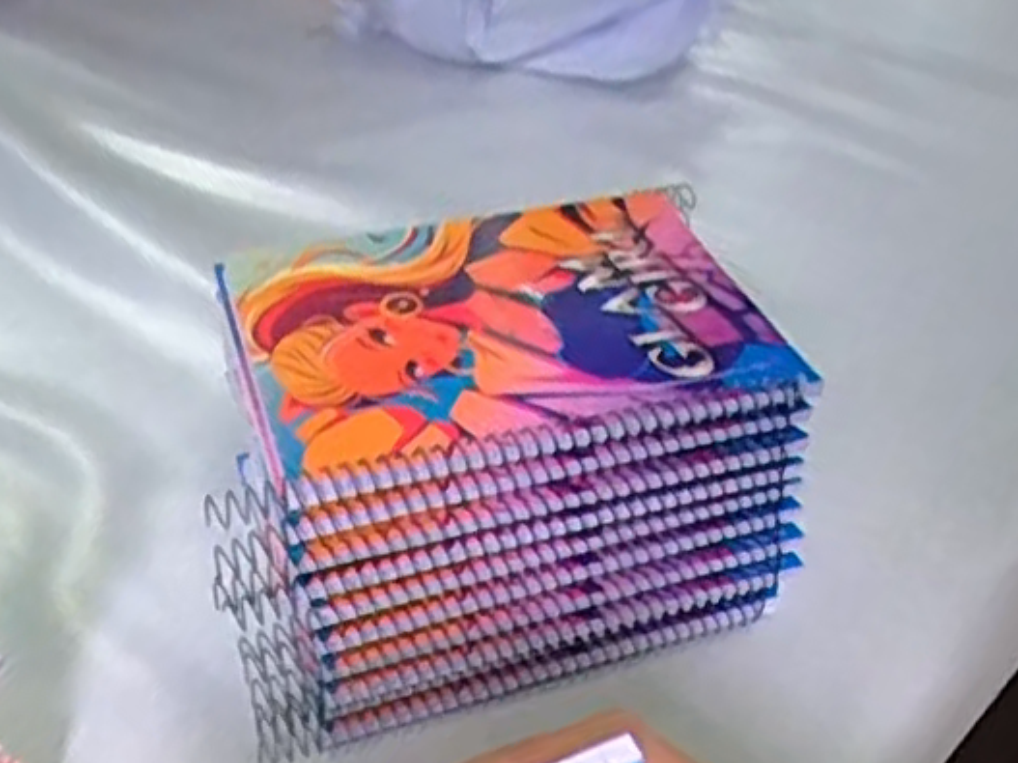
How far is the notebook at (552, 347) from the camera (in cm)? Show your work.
Endpoints: (241, 373), (735, 282)
True span ≈ 19.5 cm
Apparent span = sqrt((735 - 241)^2 + (373 - 282)^2) = 502 px
Focal length ≈ 1120 px
Depth = focal length * true span / apparent span = 1120 * 19.5 / 502 = 43.5 cm
